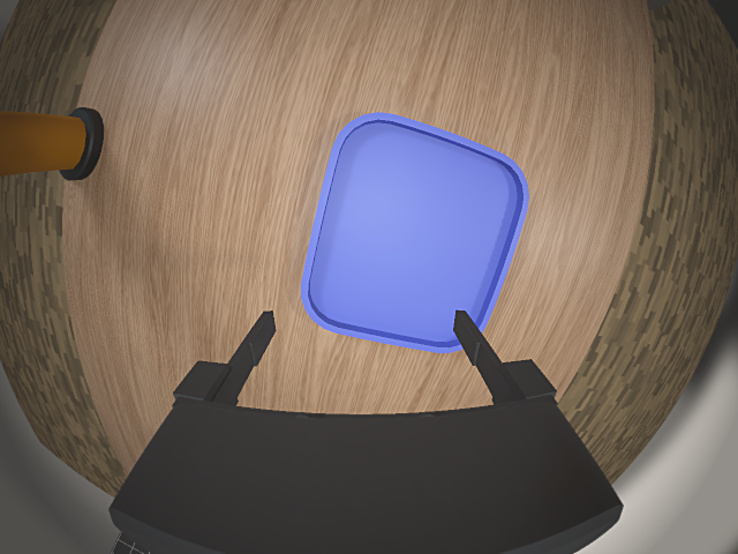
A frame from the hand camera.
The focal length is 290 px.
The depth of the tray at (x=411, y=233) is twenty-five centimetres.
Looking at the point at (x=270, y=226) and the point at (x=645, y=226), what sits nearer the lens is the point at (x=270, y=226).
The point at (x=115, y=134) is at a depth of twenty centimetres.
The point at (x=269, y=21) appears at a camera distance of eighteen centimetres.
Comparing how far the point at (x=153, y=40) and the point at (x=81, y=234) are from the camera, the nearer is the point at (x=153, y=40).
